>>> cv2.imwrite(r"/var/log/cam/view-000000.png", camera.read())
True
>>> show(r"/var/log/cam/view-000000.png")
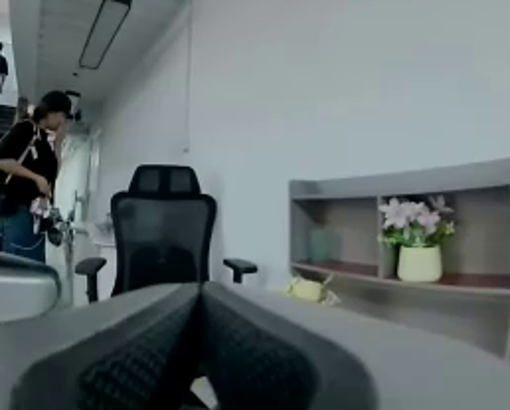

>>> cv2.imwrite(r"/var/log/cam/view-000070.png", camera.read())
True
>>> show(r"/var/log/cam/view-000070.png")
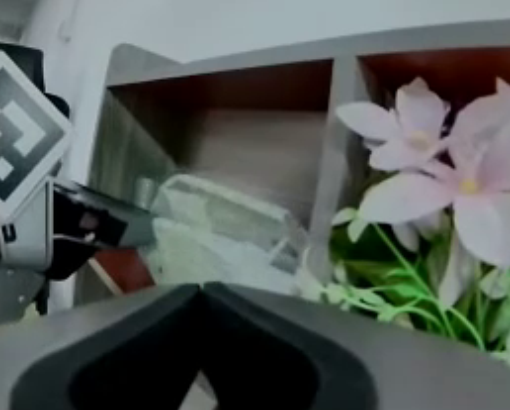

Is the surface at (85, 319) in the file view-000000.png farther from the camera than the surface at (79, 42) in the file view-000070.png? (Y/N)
N
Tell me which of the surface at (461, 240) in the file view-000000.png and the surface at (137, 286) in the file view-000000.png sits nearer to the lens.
the surface at (461, 240) in the file view-000000.png
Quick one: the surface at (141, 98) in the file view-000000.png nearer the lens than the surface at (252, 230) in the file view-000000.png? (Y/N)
N
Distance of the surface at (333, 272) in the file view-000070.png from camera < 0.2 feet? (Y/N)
N
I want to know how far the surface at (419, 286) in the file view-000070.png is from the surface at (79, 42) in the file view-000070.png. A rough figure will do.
approximately 4 feet
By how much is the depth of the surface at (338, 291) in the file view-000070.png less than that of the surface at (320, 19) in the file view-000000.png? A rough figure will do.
3 feet
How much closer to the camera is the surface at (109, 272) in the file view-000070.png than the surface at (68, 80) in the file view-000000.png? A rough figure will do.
10 feet
